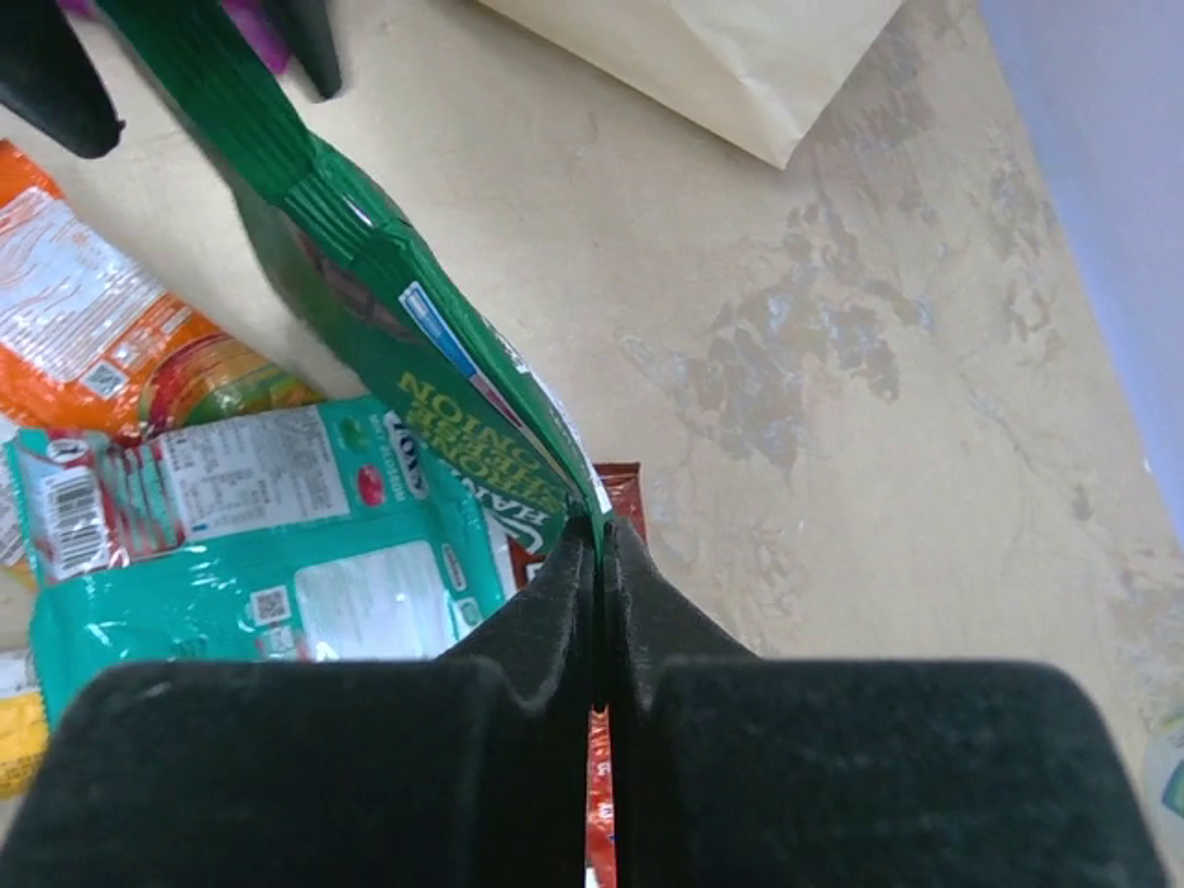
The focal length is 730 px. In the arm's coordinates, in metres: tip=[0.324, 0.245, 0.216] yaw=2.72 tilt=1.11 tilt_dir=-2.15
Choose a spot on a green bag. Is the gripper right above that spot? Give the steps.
Green bag: at (389, 287)
Going straight down, the gripper lands at: (477, 564)
Error right in the picture ≈ -0.044 m
Error up in the picture ≈ 0.037 m
Picture right, in the arm's axes = (cos(yaw), sin(yaw)) = (cos(2.72), sin(2.72)) = (-0.912, 0.409)
Picture up, in the arm's axes = (-sin(yaw), cos(yaw)) = (-0.409, -0.912)
Move = error right * picture right + error up * picture up = -0.044 * (-0.912, 0.409) + 0.037 * (-0.409, -0.912) = (0.025, -0.052) m
Goal = tip + move = (0.324, 0.245) + (0.025, -0.052) = (0.349, 0.193) m
Length of the move = sqrt(0.025^2 + (-0.052)^2) = 0.058 m
Lined up (within 0.02 m)? 0.058 >= 0.02, so no
